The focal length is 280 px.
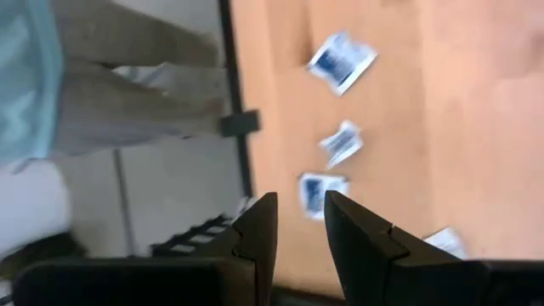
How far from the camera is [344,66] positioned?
25.5 cm

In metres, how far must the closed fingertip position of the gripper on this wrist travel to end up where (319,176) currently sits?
0.18

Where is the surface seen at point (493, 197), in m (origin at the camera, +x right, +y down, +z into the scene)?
(0.172, 0.034, 0.211)

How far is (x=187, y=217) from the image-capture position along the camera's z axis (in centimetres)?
153.8

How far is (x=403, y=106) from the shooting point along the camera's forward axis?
0.774 ft

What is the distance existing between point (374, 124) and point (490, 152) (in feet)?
0.29

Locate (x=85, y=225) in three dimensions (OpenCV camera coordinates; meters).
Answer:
(-1.514, 0.577, 2.199)

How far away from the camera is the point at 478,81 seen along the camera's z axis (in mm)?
207

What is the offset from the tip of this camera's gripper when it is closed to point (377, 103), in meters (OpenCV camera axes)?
(0.084, -0.064, 0.137)

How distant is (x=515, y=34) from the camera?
0.19m

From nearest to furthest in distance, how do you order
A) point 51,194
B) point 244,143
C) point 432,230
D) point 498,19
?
point 498,19 < point 432,230 < point 244,143 < point 51,194

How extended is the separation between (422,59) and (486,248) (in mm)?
161

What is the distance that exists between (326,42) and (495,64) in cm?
13.4

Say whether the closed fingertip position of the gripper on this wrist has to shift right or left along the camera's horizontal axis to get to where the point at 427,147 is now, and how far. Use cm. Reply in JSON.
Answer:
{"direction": "right", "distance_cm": 12.0}

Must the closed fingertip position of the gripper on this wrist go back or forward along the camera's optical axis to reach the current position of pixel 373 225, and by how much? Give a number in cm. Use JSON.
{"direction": "back", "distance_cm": 3.6}

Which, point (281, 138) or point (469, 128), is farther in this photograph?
point (281, 138)

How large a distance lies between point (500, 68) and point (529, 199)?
0.324ft

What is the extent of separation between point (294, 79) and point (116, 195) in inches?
77.92

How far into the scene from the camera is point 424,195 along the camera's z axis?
23.6 centimetres

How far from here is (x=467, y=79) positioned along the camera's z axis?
21.1cm

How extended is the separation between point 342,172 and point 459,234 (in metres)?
0.11

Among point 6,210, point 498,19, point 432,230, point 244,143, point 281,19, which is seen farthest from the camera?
point 6,210

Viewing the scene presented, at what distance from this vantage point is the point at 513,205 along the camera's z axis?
206 mm

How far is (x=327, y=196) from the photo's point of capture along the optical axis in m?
0.10

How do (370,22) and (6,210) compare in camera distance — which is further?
(6,210)

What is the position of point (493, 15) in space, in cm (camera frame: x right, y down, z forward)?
(16.1, -10.1, 19.9)

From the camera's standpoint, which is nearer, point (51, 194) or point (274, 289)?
point (274, 289)
